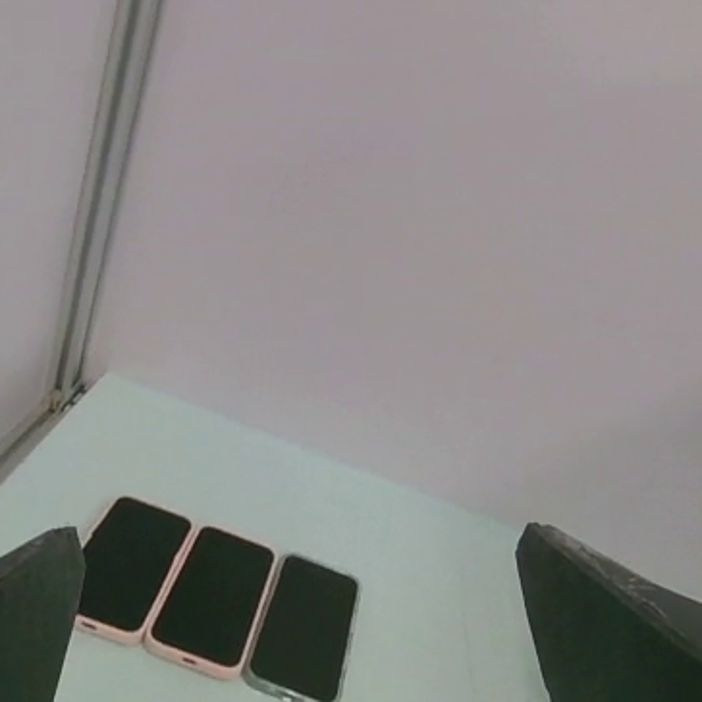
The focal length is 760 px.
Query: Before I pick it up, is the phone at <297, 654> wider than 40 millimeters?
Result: Yes.
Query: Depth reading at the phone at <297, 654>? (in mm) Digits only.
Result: 573
